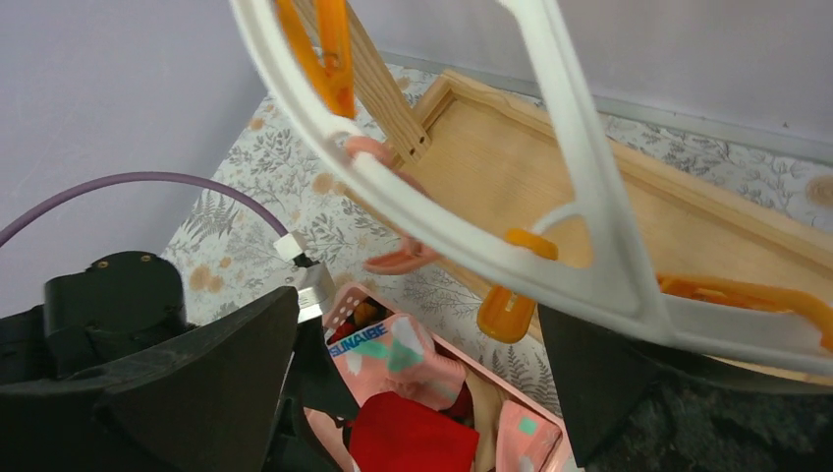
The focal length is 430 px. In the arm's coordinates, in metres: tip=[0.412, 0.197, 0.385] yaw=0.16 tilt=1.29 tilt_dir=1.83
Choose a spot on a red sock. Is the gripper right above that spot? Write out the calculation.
Red sock: at (406, 440)
Spot straight below the gripper: (537, 378)
Gap right in the picture: about -0.123 m
Gap up in the picture: about -0.060 m
Picture right, in the arm's axes = (cos(yaw), sin(yaw)) = (cos(0.16), sin(0.16)) = (0.987, 0.159)
Picture up, in the arm's axes = (-sin(yaw), cos(yaw)) = (-0.159, 0.987)
Move = gap right * picture right + gap up * picture up = -0.123 * (0.987, 0.159) + (-0.060) * (-0.159, 0.987) = (-0.112, -0.079) m
Target = tip + move = (0.412, 0.197) + (-0.112, -0.079) = (0.300, 0.118) m
Length of the move = sqrt((-0.112)^2 + (-0.079)^2) = 0.137 m
Lined up (within 0.02 m)? 0.137 >= 0.02, so no
